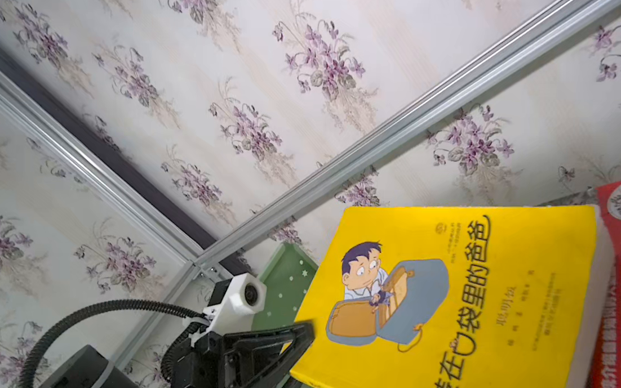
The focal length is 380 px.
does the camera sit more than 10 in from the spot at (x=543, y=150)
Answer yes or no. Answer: Yes
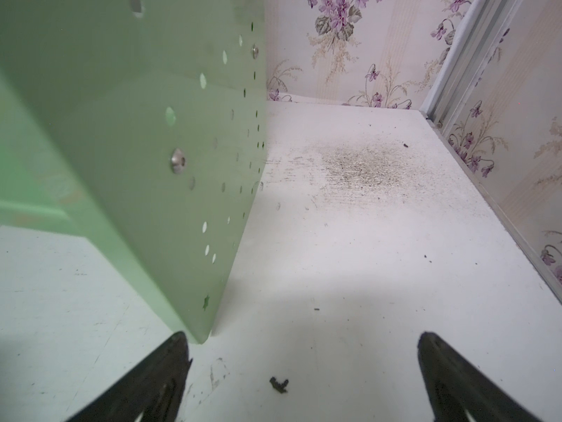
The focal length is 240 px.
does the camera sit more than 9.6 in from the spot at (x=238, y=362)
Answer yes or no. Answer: No
